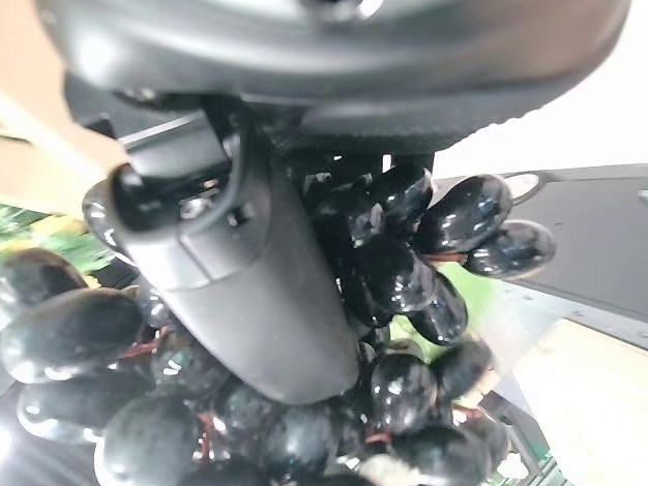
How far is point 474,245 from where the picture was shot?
3.79 inches

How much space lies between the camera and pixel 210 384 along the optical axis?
0.258 ft

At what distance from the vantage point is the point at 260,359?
6.6 cm

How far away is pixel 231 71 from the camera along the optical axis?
4.5 cm

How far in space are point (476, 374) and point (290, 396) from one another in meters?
0.068

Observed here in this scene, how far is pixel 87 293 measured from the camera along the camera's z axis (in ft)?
0.279

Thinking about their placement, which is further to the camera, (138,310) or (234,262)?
(138,310)

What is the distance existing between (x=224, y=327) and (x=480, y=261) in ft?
0.260

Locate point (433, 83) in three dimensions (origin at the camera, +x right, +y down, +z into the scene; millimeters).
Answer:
(16, -24, 47)

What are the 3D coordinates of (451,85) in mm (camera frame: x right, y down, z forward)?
(19, -24, 47)

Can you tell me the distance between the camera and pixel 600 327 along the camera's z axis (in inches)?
18.53

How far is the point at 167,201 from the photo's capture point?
55 millimetres

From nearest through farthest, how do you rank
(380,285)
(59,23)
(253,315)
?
(59,23) < (253,315) < (380,285)

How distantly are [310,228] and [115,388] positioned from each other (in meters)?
0.070

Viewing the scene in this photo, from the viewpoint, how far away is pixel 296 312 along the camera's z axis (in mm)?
65

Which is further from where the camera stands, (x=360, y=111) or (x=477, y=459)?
(x=477, y=459)

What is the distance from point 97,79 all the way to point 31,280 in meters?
0.068

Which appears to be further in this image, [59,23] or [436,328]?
[436,328]

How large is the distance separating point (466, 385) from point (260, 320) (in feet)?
0.264

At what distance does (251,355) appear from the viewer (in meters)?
0.065

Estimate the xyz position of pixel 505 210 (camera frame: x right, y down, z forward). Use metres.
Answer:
(0.055, -0.010, 0.095)

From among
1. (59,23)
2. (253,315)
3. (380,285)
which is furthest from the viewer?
(380,285)

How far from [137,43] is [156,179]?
2.1cm
